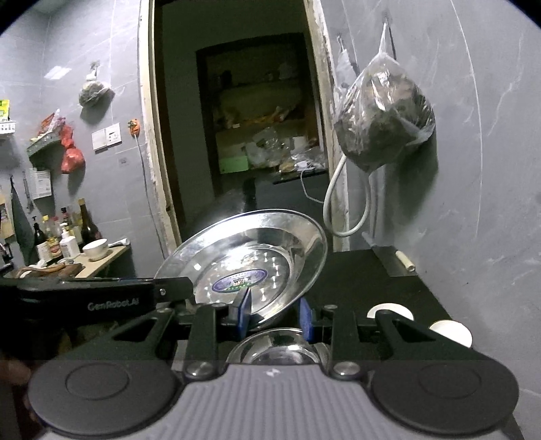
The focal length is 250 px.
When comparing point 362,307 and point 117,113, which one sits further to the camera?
point 117,113

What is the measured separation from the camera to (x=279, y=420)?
0.125 ft

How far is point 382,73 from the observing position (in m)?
0.41

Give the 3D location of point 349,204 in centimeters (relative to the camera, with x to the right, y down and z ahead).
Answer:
(29.9, -11.9, 95.8)

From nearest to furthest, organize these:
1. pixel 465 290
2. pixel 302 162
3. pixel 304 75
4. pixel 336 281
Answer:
pixel 465 290, pixel 336 281, pixel 302 162, pixel 304 75

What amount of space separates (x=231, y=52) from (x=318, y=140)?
1.18m

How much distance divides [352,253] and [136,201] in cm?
91.0

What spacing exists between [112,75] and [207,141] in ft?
4.31

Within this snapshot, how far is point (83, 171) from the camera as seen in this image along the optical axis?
93.2cm

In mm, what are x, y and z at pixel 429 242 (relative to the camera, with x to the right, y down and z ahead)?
(360, 19, 500)

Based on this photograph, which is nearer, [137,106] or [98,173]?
[137,106]

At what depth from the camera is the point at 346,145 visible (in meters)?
0.58

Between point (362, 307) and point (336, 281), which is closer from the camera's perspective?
point (362, 307)

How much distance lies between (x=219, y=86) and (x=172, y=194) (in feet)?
4.82

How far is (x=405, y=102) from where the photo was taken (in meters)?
0.39

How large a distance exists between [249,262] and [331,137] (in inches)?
32.56

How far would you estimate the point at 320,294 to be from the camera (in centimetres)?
56.5

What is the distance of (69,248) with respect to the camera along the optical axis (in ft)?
3.06

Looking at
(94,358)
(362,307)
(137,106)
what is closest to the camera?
(94,358)

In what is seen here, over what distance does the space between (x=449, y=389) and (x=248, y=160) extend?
2.17 m

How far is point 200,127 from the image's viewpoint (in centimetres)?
201.1

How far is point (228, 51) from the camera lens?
1.84m

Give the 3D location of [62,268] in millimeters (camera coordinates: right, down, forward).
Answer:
(-876, 143, 756)
